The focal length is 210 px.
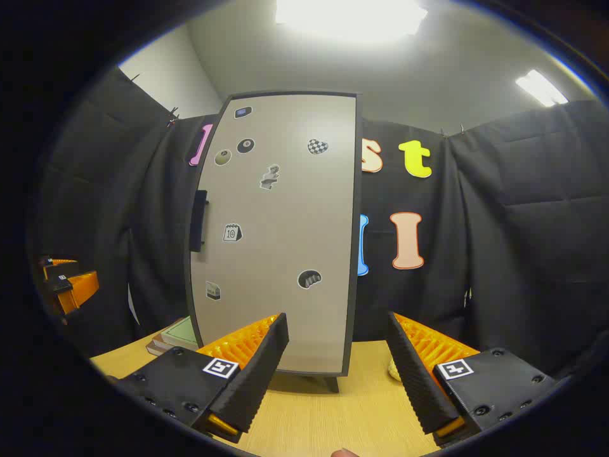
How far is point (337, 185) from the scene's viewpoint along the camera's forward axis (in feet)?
1.30

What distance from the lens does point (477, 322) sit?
521 mm

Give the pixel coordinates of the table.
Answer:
[325,413]

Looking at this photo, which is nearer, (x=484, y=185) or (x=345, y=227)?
(x=345, y=227)

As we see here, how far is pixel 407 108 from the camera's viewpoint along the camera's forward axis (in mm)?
1475

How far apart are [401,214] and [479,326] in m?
0.71

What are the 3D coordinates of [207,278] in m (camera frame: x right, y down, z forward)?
(-0.225, 0.126, 0.411)

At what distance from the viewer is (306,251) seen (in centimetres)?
39.4

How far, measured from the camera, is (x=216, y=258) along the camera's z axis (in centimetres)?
41.3

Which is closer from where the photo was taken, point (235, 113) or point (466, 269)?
point (235, 113)

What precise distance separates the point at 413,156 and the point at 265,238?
3.119ft

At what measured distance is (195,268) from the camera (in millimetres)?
415

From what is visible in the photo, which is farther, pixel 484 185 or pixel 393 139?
pixel 393 139

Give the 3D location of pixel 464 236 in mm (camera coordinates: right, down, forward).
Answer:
(713, 37, 703)

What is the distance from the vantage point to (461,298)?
646 mm

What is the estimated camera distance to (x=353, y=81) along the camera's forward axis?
1.60 metres

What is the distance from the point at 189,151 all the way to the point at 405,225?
1351 millimetres

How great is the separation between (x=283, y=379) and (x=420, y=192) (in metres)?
1.12
